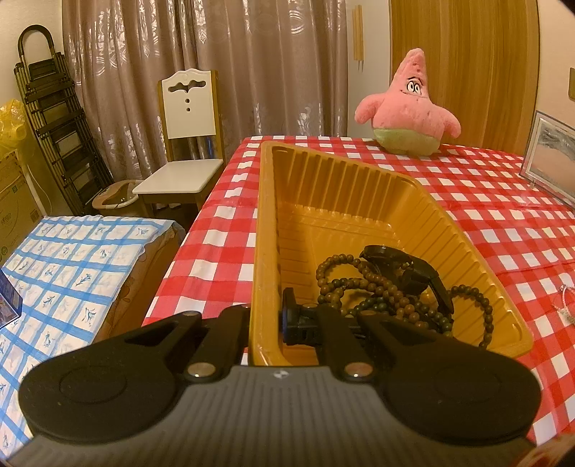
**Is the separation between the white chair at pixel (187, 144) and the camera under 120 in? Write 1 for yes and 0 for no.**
1

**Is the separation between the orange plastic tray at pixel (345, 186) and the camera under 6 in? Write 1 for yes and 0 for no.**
0

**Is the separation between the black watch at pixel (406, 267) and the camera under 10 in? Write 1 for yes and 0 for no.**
1

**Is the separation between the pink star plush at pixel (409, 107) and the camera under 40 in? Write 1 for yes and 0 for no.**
1

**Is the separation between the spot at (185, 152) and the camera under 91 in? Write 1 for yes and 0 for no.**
1

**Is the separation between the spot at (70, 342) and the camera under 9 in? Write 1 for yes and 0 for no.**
0

